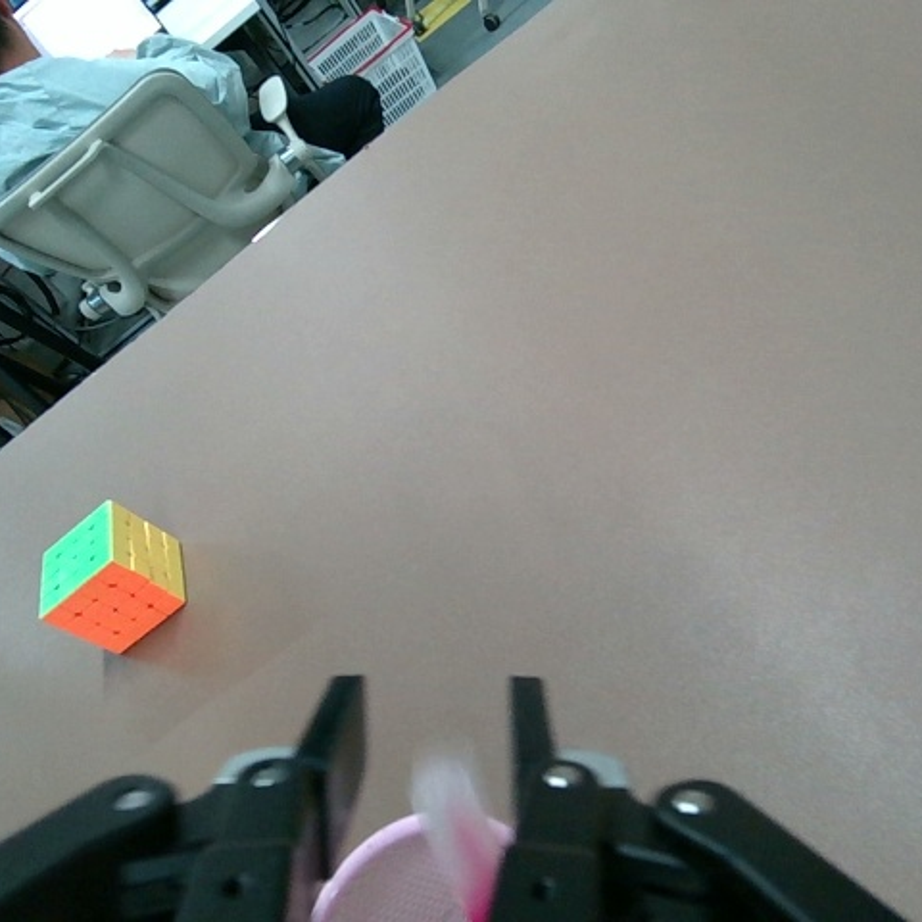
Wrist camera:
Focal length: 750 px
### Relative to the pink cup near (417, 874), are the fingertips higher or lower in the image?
Higher

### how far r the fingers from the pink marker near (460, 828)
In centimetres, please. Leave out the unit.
5.2

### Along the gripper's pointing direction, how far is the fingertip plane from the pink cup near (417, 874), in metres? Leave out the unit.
0.055

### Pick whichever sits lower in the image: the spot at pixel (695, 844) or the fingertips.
The spot at pixel (695, 844)

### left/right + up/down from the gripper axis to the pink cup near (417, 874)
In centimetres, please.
left 0.9; down 6.6

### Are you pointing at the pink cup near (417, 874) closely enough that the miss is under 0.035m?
No

